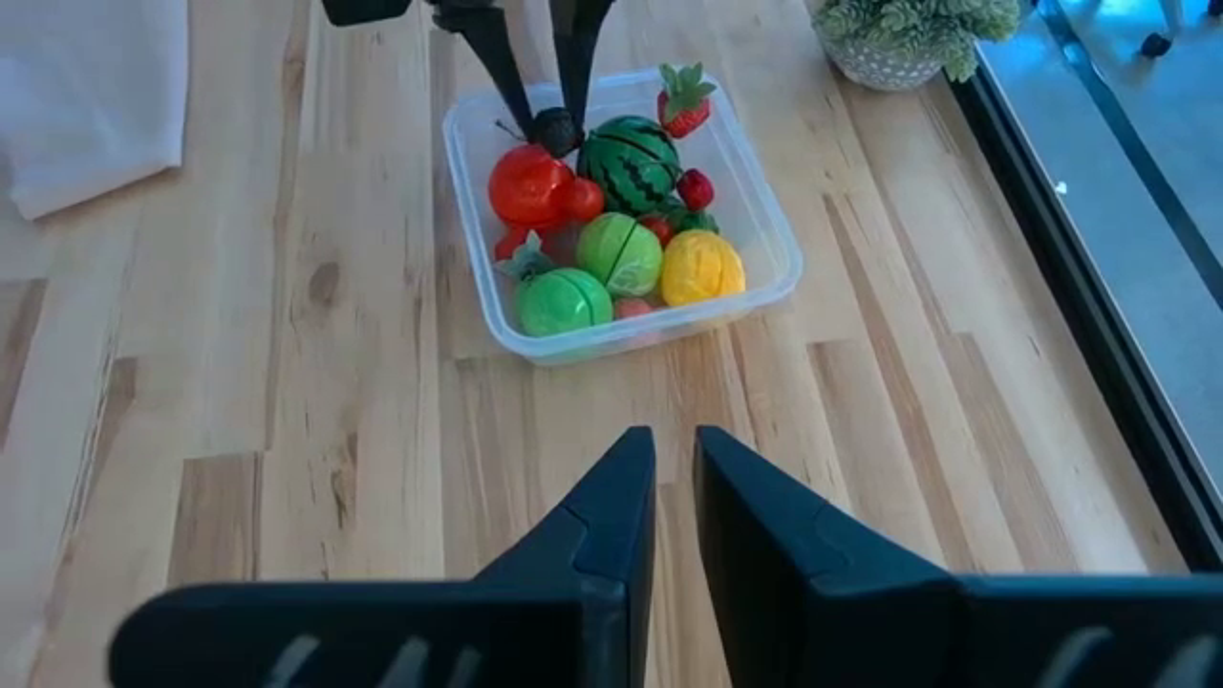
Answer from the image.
the striped dark green melon width estimate	53 mm
the strawberry located at x=685, y=92 distance from lens	387 mm
more distant: the striped dark green melon or the potted plant	The potted plant
